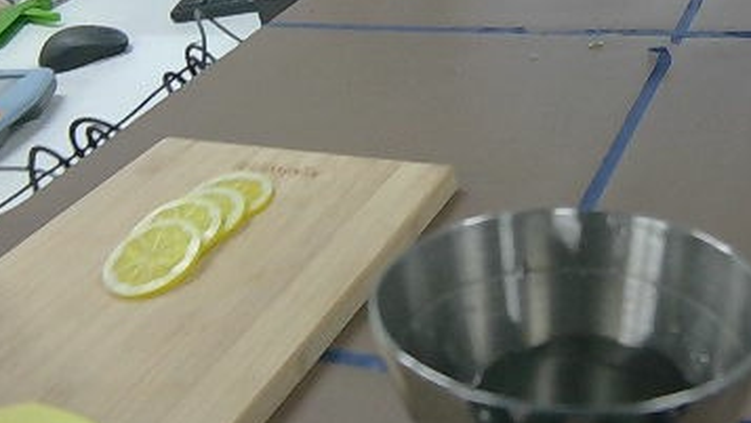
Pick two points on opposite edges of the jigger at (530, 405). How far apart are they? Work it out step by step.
True size ≈ 6.0 cm
Edge pixels: (404, 405), (741, 405)
Size in the image = 741 − 404 = 337 px
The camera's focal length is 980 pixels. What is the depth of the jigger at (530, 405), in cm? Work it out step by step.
Depth = focal length × true size / size in the image = 980 × 6.0 / 337 = 17.4 cm
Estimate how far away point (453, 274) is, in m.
0.208
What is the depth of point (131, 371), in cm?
47.9
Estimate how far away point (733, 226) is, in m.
0.537
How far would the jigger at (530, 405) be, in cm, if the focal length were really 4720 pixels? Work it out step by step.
Depth = focal length × true size / size in the image = 4720 × 6.0 / 337 = 84.0 cm
